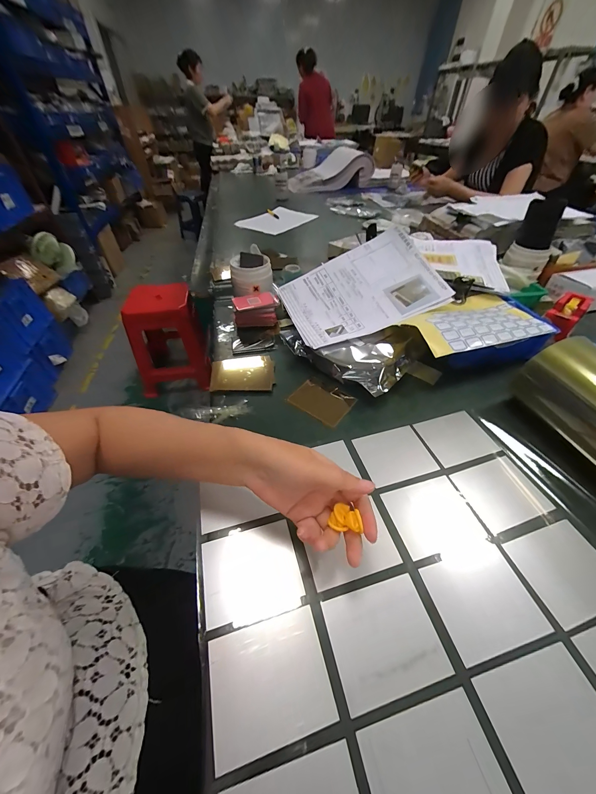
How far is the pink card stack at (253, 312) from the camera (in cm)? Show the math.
Edges: (232, 303), (279, 303)
Physical size ≈ 10.5 cm
Apparent size = 279 − 232 = 47 px
Focal length ≈ 280 px
Distance = focal length × physical size ÷ apparent size = 280 × 10.5 ÷ 47 = 62.6 cm
